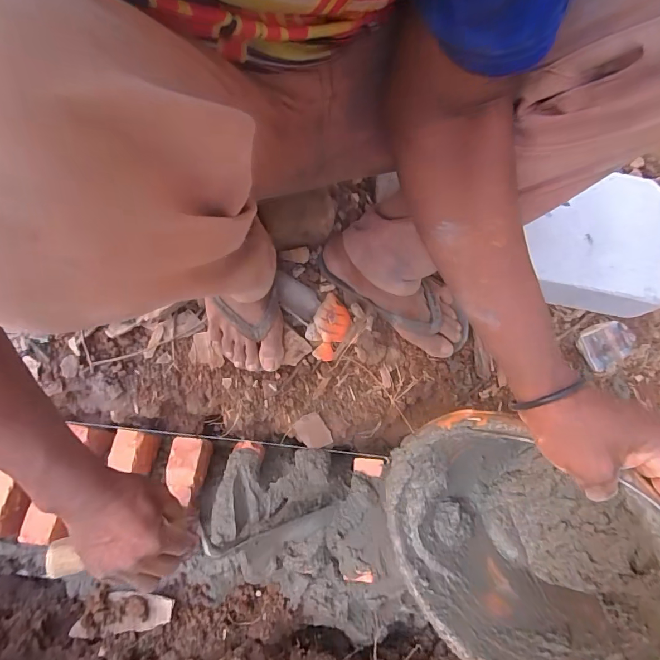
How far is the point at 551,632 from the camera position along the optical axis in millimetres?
369

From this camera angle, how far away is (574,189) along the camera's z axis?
0.348 m

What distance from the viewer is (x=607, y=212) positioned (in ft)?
1.860

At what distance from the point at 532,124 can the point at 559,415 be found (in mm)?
220

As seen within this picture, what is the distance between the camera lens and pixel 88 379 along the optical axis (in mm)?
562

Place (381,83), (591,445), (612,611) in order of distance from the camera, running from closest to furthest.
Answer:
(591,445)
(381,83)
(612,611)

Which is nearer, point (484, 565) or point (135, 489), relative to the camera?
point (135, 489)

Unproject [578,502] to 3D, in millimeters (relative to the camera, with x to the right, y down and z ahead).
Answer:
(272, 188, 431)

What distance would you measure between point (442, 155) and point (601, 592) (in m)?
0.442

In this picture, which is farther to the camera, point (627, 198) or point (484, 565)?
point (627, 198)

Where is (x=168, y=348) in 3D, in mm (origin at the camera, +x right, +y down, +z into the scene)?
(-237, 27, 578)

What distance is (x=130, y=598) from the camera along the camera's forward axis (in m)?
0.528

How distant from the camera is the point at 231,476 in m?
0.550

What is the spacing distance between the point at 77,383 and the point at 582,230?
76.0 cm

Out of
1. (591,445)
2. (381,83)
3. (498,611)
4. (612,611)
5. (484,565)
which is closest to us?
(591,445)

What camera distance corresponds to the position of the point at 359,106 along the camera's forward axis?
342mm

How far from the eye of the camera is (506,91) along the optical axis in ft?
0.909

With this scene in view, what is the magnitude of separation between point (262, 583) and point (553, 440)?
1.570 feet

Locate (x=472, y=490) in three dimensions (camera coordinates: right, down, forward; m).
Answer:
(0.176, 0.198, 0.487)

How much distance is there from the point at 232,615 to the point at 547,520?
1.421 feet

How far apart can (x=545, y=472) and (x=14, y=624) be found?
0.701 m

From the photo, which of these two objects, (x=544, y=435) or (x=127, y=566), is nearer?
(x=544, y=435)

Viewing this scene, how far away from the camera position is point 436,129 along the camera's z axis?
0.294 metres
